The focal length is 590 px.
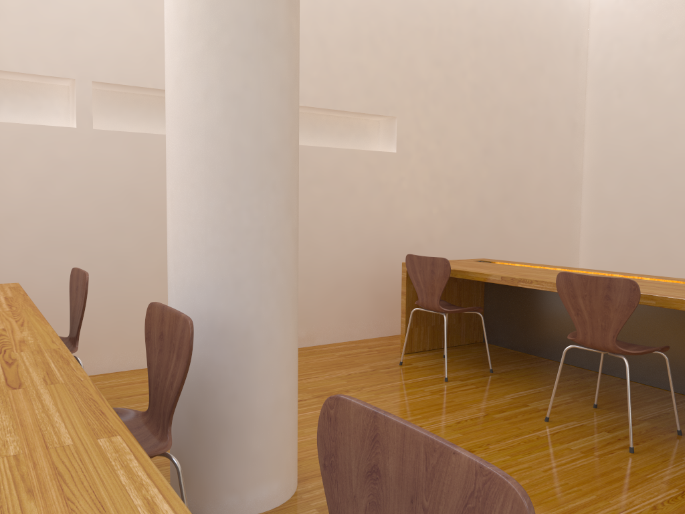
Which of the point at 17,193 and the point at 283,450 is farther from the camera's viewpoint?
the point at 17,193

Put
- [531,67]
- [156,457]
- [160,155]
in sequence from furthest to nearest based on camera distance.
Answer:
[531,67] → [160,155] → [156,457]

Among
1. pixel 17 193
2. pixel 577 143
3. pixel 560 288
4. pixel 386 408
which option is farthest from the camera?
pixel 577 143

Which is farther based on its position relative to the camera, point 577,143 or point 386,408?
point 577,143

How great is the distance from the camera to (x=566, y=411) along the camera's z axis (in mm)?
2838

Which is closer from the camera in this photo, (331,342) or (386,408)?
(386,408)

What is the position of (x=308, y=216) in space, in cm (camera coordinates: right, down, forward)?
(-23, -28, 405)

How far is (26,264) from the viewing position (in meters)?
3.15

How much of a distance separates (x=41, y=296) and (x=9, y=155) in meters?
0.76

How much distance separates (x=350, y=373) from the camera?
3.46m

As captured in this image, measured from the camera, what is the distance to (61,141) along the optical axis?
3200 millimetres

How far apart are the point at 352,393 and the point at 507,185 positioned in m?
2.76

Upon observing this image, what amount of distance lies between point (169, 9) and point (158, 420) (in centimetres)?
120

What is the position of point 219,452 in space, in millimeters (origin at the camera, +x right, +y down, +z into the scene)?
(-375, 598, 1813)

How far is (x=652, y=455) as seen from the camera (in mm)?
2338

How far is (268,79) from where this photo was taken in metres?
1.77

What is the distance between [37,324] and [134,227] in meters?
1.75

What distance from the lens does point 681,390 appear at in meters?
3.13

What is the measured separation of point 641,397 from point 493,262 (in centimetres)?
131

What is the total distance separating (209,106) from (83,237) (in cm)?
191

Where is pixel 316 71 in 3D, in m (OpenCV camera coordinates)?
(-0.18, -1.25, 4.00)

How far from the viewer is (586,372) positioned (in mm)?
3542

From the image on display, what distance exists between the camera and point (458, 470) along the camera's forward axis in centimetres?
65
